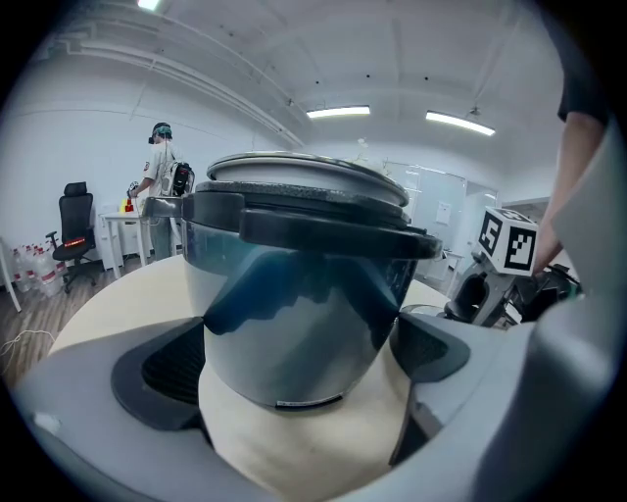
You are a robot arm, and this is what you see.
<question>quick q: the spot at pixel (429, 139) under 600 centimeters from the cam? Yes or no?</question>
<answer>yes</answer>
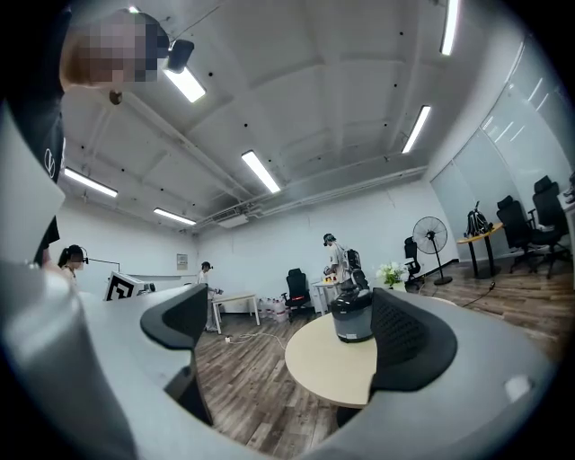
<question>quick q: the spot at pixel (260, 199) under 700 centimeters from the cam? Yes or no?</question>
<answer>yes</answer>
